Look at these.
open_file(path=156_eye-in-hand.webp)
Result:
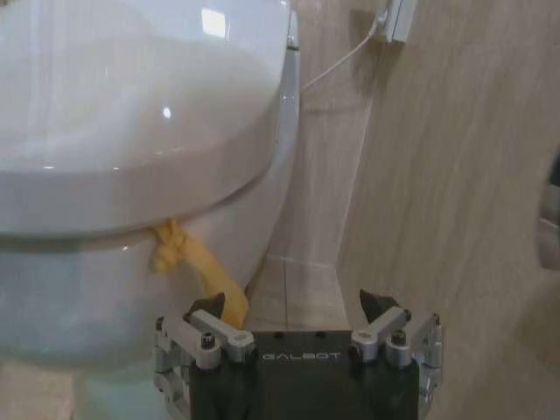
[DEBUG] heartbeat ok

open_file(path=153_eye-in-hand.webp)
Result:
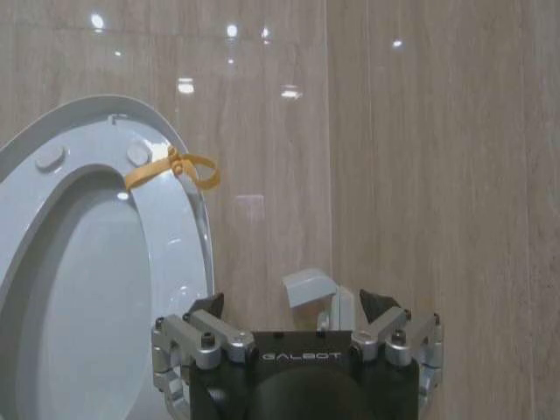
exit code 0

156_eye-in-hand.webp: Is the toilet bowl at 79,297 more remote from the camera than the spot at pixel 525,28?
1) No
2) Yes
1)

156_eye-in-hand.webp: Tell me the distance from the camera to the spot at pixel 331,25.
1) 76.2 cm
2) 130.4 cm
1)

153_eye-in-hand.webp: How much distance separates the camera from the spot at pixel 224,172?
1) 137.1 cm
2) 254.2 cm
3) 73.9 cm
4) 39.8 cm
3)

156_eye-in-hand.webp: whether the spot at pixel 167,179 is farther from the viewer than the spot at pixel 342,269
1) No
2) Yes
1)

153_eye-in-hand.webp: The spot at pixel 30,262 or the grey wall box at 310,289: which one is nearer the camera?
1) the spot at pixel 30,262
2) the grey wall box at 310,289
1)

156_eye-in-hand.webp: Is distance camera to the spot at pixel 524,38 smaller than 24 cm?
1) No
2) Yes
1)

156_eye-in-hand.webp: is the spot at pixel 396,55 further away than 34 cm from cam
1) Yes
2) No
1)

